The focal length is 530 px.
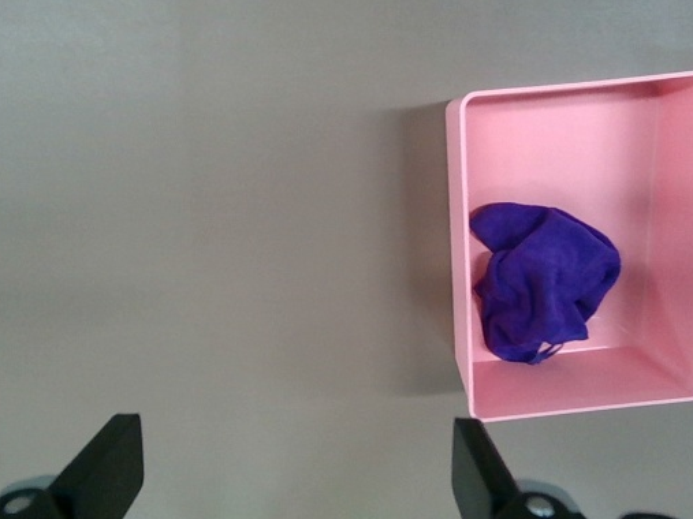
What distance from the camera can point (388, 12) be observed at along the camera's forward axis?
0.507 metres

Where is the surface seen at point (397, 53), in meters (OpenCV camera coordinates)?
(0.050, -0.205, 0.520)

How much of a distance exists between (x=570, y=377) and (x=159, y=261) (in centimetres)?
46.8

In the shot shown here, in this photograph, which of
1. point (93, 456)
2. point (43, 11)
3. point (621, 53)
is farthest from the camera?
point (621, 53)

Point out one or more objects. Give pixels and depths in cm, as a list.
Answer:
- cloth (543, 277): 55.3 cm
- pink bin (595, 112): 54.5 cm

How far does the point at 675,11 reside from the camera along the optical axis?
518mm

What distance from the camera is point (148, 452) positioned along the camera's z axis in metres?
0.651

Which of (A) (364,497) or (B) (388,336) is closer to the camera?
(B) (388,336)

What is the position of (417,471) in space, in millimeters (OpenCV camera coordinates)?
(89, 267, 676)

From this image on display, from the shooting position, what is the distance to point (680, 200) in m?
0.537

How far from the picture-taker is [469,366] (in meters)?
0.522

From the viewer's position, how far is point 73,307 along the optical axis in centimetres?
58.8

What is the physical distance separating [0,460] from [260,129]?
521 mm

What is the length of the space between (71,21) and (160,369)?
38.3cm

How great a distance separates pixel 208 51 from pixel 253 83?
0.053m

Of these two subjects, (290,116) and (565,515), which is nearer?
(565,515)

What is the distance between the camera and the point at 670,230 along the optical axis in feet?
1.839

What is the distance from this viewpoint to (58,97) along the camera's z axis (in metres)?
0.518
